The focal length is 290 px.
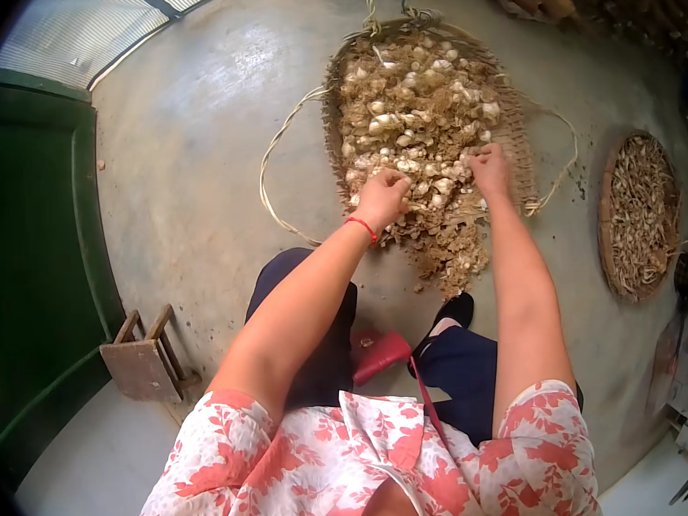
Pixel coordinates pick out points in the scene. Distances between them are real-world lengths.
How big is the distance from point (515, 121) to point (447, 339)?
0.476 meters

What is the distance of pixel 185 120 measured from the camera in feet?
1.872

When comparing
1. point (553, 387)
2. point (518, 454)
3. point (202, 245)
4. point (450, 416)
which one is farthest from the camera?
point (202, 245)

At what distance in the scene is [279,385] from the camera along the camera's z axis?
271 millimetres

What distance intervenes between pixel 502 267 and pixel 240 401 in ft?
1.131

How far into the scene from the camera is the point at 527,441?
0.159 m

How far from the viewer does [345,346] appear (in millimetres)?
413

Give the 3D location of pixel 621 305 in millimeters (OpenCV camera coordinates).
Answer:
(902, 157, 591)

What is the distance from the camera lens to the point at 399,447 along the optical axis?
0.214 m

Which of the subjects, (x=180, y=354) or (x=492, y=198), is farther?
(x=180, y=354)

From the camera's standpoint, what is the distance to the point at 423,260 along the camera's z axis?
610mm

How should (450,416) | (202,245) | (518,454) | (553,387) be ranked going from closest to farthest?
(518,454)
(553,387)
(450,416)
(202,245)

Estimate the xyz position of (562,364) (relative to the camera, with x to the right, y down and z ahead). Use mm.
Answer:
(220, 110, 214)

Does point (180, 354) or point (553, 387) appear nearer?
point (553, 387)

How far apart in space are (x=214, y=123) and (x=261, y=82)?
0.143 metres

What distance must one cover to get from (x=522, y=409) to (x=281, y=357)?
0.796 ft

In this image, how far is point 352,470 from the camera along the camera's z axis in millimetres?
189

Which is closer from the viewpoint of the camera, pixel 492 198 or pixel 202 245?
pixel 492 198

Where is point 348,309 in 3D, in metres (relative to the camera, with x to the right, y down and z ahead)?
(0.007, 0.076, 0.421)

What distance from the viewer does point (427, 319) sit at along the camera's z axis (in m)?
0.642

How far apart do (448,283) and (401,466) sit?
1.544 feet

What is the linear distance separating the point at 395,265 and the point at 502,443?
470 millimetres

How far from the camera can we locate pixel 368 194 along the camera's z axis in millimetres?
386
